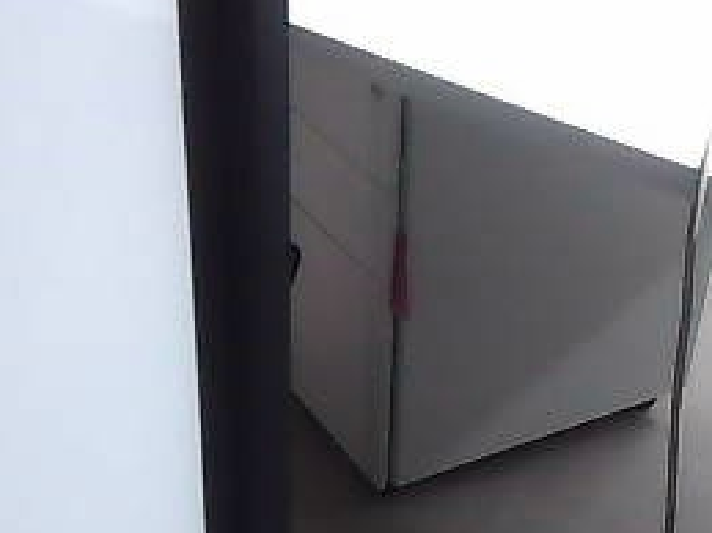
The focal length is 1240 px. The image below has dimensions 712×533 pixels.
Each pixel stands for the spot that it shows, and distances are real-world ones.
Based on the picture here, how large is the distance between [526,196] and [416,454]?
388 mm

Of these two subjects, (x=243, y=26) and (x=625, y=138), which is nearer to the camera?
(x=243, y=26)

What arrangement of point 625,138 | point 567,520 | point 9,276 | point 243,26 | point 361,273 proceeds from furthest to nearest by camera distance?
point 567,520
point 361,273
point 625,138
point 243,26
point 9,276

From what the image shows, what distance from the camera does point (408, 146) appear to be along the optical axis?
4.510 ft

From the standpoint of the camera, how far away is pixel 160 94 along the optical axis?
0.424 meters

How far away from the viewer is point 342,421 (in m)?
1.687

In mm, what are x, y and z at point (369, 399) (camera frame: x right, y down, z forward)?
(16, 169, 1599)

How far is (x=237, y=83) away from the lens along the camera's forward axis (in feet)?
1.424

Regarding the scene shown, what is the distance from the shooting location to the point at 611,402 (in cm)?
180.7

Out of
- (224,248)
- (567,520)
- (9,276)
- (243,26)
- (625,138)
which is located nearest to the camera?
(9,276)

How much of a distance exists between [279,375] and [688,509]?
4.299 feet

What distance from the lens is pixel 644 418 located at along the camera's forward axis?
73.48 inches

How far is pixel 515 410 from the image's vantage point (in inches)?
67.16

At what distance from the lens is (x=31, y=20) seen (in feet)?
1.208

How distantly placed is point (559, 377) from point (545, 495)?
167 mm

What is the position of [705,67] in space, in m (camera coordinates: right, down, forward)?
(0.275, -0.159, 0.982)

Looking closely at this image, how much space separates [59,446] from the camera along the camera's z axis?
43.1 cm

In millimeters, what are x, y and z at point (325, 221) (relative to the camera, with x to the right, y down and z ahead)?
(-35, -54, 1541)

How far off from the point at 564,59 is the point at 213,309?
0.585 meters

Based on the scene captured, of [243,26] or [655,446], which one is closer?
[243,26]

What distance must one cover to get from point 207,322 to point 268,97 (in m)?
0.090

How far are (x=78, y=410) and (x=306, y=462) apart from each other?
134.7cm

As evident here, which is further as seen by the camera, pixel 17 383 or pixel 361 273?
pixel 361 273
